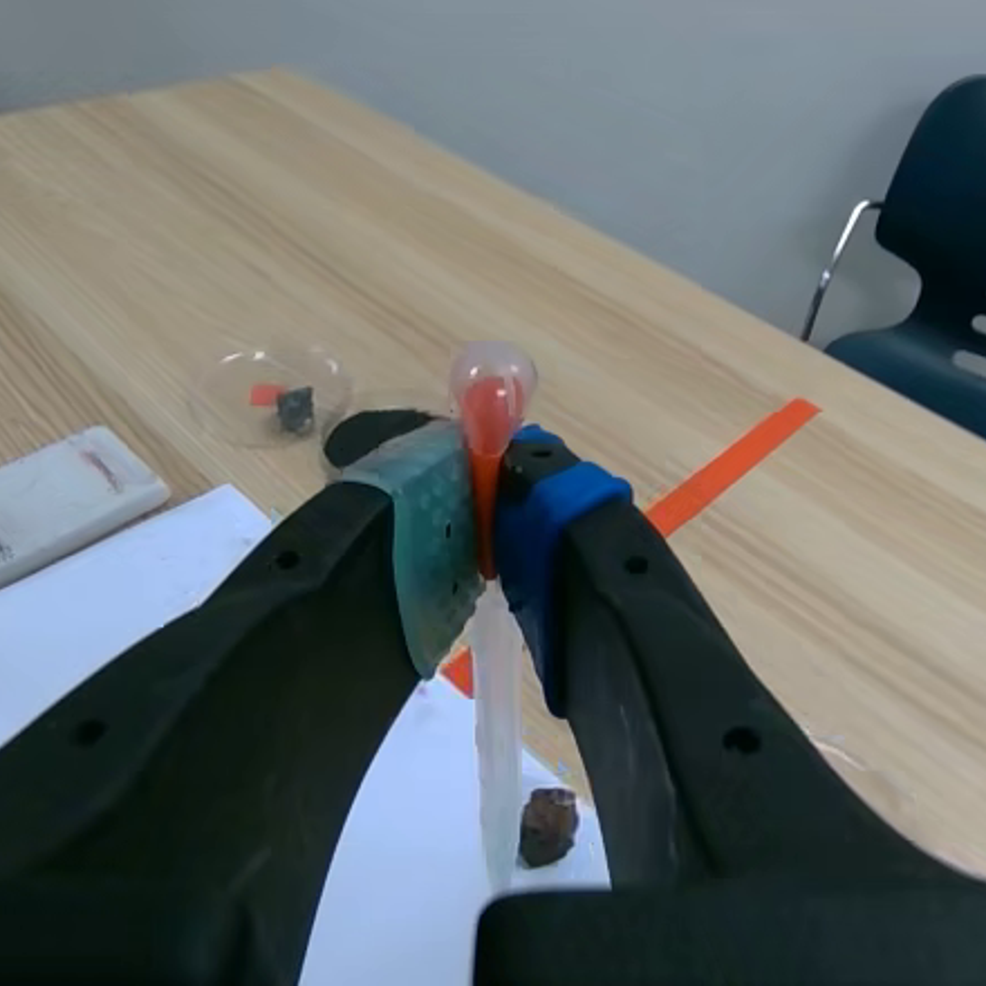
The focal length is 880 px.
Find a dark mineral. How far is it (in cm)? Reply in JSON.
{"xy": [550, 825], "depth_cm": 33.1}
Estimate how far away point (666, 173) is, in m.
1.17
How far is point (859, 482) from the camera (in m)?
0.54
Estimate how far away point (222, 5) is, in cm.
112.0
